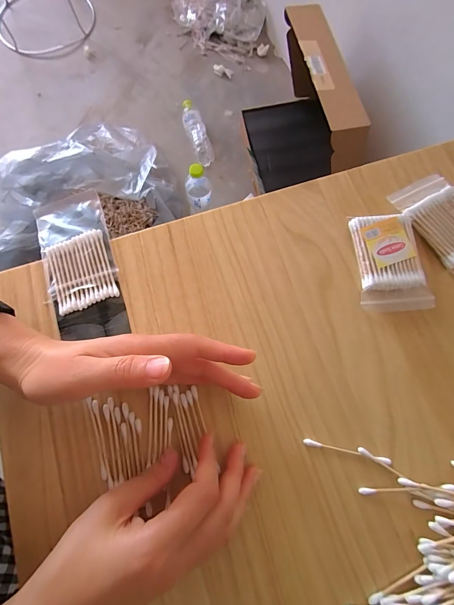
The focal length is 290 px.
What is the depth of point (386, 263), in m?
0.27
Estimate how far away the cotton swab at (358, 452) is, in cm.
24.2
